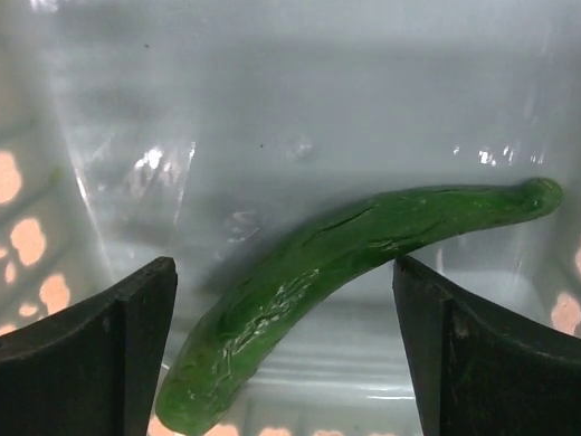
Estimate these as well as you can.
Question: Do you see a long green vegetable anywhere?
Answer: yes

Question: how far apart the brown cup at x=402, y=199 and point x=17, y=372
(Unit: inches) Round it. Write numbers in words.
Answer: brown cup not visible

